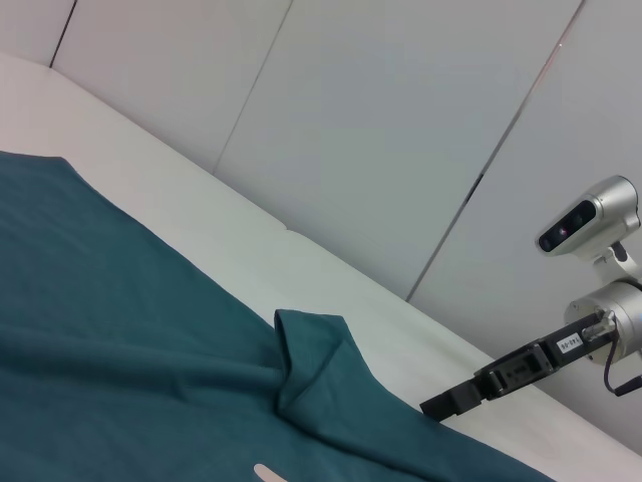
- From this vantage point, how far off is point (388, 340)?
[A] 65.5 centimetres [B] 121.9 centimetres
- A
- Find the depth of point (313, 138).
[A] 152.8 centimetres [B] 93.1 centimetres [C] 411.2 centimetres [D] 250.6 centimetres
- B
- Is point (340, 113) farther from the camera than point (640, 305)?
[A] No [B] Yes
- B
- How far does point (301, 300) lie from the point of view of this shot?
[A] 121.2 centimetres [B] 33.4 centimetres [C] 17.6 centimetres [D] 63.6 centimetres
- D
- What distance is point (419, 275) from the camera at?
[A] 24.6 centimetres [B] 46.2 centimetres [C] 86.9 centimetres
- C
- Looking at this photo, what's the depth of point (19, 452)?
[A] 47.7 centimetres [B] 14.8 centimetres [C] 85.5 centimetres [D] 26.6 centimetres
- D
